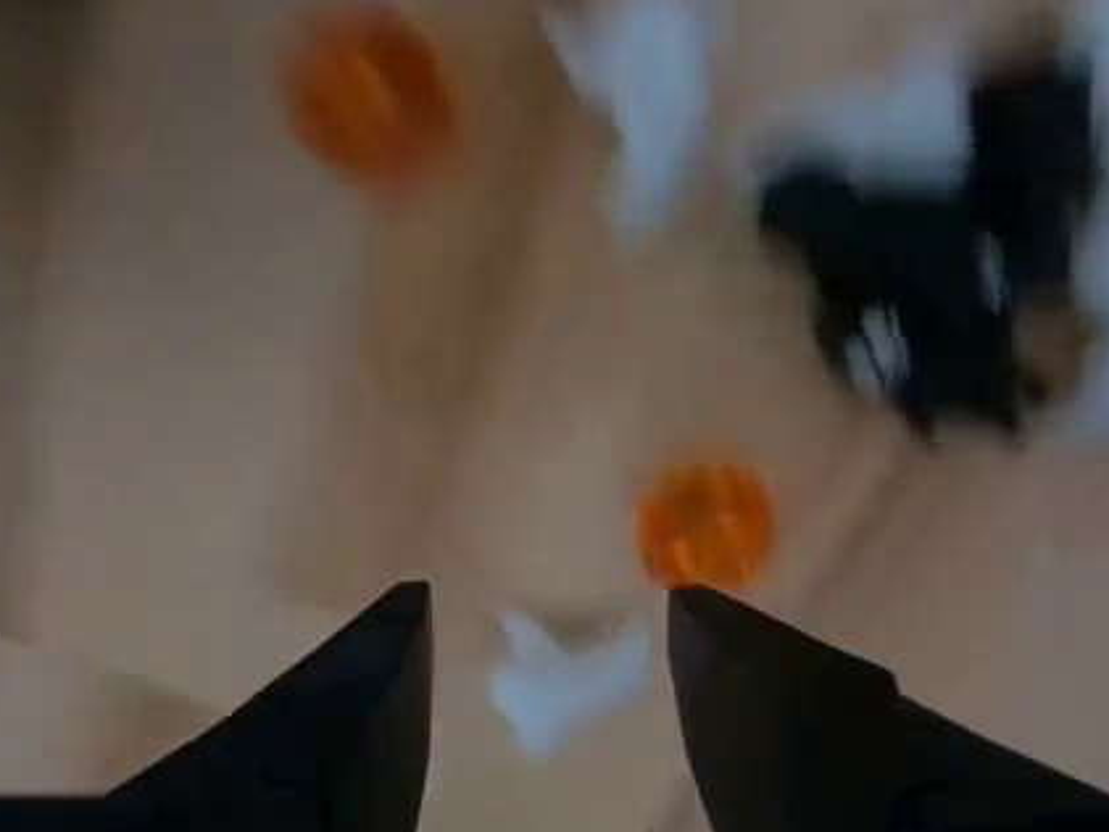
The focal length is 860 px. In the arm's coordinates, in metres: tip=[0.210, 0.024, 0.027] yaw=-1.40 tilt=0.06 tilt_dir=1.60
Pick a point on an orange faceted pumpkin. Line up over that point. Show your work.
Orange faceted pumpkin: at (370, 101)
Spot straight below the gripper: (565, 517)
Gap right in the picture ~ -0.028 m
Gap up in the picture ~ 0.066 m
Picture right, in the arm's axes = (cos(yaw), sin(yaw)) = (cos(-1.40), sin(-1.40)) = (0.170, -0.985)
Picture up, in the arm's axes = (-sin(yaw), cos(yaw)) = (0.985, 0.170)
Move = gap right * picture right + gap up * picture up = -0.028 * (0.170, -0.985) + 0.066 * (0.985, 0.170) = (0.060, 0.039) m
Goal = tip + move = (0.210, 0.024) + (0.060, 0.039) = (0.270, 0.063) m
Length of the move = sqrt(0.060**2 + 0.039**2) = 0.072 m
Lined up before moving (within 0.02 m)? 0.072 >= 0.02, so no
